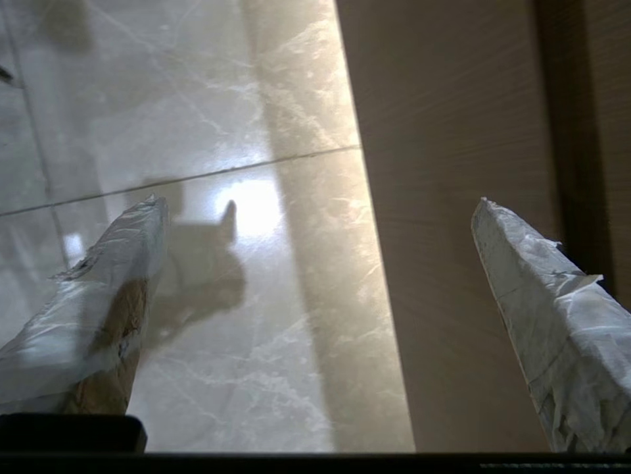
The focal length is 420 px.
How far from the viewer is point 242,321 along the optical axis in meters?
0.62

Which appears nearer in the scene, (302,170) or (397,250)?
(397,250)

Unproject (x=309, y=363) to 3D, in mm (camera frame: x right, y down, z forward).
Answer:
(-9, 192, 649)

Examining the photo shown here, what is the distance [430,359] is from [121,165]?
456mm

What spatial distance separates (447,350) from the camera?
14.36 inches

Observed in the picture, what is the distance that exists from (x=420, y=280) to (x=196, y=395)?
0.40 metres

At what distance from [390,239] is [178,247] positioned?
0.32 metres

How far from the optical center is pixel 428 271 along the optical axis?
1.194 ft

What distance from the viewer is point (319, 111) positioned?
62.9cm

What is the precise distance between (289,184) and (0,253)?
400mm

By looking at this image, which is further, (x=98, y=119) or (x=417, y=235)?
(x=98, y=119)

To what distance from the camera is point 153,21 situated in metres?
0.56

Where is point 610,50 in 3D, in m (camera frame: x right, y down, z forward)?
(0.114, -0.072, 0.172)

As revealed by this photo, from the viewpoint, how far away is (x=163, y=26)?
56.8 centimetres

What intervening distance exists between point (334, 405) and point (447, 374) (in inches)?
13.14

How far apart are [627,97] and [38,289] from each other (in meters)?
0.63

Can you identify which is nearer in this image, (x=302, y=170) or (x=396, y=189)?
(x=396, y=189)

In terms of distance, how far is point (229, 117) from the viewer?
23.53 inches

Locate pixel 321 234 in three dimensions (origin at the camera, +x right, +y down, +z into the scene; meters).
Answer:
(0.009, -0.004, 0.641)

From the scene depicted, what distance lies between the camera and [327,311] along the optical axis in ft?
2.13

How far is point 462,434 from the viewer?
37.0 centimetres
